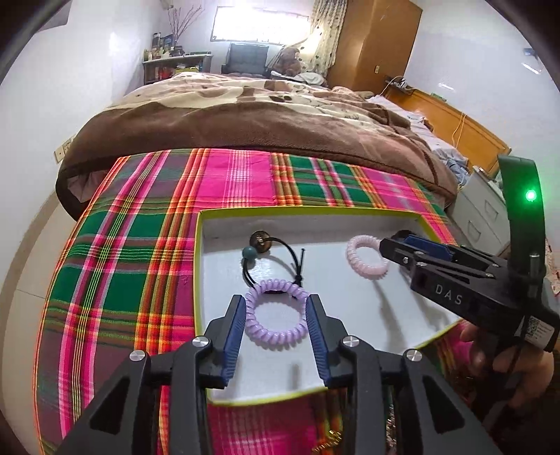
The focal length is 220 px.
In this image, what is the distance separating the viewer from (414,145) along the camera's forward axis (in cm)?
80.5

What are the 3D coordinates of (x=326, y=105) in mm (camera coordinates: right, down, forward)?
(247, -708, 907)

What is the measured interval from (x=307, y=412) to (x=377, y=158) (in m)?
0.78

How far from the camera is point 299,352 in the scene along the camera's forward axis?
0.471 feet

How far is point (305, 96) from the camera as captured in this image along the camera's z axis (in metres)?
0.90

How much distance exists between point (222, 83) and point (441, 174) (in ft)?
4.08

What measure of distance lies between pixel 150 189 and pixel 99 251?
0.349 feet

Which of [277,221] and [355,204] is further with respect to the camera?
[355,204]

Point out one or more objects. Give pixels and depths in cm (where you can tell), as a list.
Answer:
- bed (244, 116): 60.1 cm
- wooden wardrobe (378, 42)
- teddy bear (288, 60): 182.3 cm

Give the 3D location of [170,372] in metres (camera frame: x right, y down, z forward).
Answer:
(-0.041, 0.048, 0.064)

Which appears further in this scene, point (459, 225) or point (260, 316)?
point (459, 225)

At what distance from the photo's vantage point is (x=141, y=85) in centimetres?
151.3

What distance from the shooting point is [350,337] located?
78 mm

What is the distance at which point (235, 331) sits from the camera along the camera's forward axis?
9.2 cm

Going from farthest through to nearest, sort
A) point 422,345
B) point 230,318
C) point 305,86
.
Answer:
point 305,86, point 422,345, point 230,318

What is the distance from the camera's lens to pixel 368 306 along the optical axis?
0.18 m

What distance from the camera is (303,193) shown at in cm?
27.4

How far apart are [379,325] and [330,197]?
177mm
